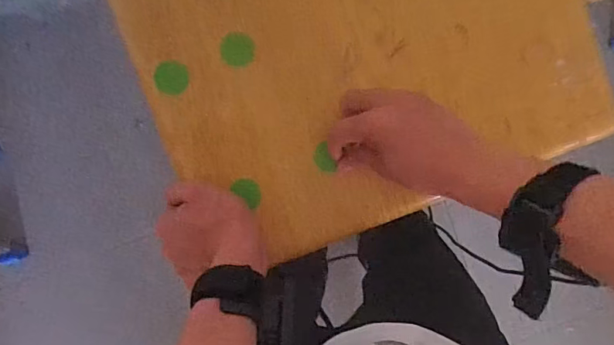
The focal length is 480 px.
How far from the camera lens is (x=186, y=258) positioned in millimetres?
396

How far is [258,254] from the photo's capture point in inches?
14.61

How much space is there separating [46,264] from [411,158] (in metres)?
1.110

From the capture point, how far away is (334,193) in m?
0.430

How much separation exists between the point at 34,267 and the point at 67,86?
44.3cm

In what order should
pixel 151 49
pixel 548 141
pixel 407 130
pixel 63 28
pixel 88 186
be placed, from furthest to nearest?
1. pixel 88 186
2. pixel 63 28
3. pixel 548 141
4. pixel 151 49
5. pixel 407 130

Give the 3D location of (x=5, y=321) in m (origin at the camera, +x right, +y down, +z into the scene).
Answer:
(-0.703, 0.346, 1.106)

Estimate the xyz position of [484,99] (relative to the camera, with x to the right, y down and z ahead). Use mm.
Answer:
(164, -67, 438)

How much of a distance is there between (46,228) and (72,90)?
343mm

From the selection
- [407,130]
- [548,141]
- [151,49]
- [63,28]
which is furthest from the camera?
[63,28]

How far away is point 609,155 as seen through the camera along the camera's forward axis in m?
1.414

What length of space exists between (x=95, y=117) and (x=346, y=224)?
3.046 ft

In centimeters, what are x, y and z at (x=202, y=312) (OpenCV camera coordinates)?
(-7.0, 9.3, 31.6)

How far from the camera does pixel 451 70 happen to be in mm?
435

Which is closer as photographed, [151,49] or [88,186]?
[151,49]

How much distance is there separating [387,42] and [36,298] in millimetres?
1115

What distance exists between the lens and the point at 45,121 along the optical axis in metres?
1.131

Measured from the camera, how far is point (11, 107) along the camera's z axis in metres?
1.107

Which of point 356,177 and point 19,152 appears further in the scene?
point 19,152

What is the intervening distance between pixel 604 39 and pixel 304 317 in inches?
48.33

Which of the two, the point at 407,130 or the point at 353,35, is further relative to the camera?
the point at 353,35

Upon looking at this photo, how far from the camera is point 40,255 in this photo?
1.157 m

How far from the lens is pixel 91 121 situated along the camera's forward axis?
1156 millimetres
